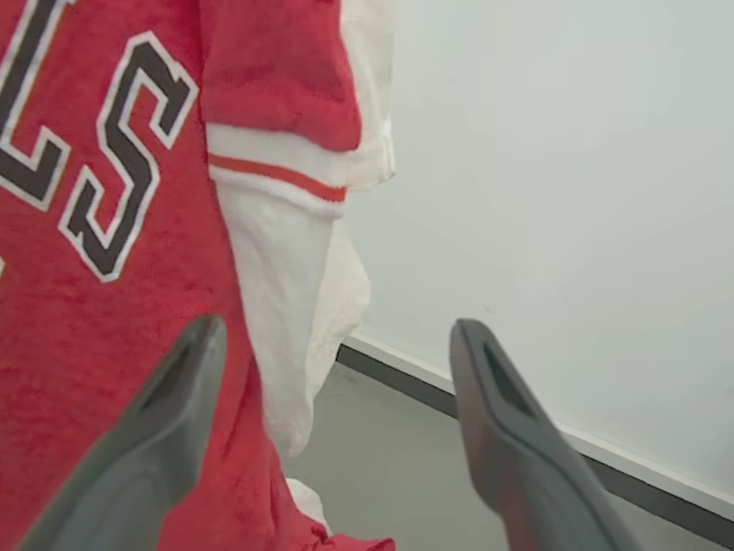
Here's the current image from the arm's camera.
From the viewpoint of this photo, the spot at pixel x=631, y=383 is 69.8 centimeters away.
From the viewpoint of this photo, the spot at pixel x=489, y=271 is 75.3 centimeters away.
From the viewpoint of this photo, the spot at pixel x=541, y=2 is 60.9 centimeters away.
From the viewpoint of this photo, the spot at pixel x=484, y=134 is 69.4 centimeters away.
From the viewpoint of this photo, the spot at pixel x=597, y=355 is 70.9 centimeters away.
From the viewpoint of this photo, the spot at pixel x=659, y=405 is 68.6 centimeters away.
